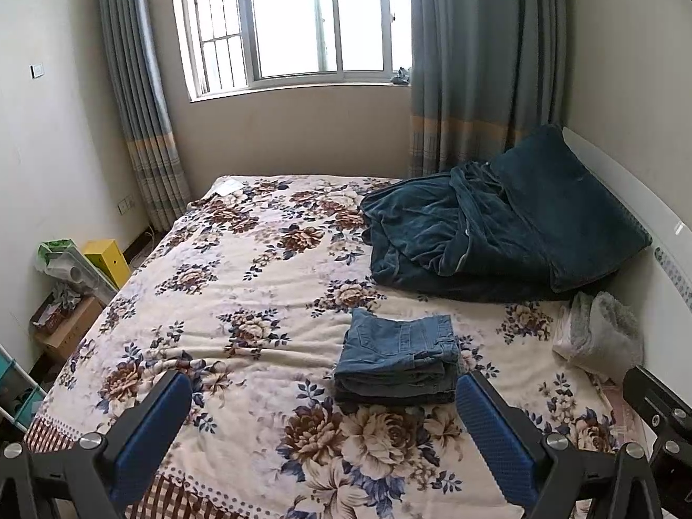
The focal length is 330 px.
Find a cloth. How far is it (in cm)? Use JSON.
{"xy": [399, 363], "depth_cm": 74.7}
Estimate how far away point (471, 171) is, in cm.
142.3
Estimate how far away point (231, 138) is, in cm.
206.9
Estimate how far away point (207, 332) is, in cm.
100.6
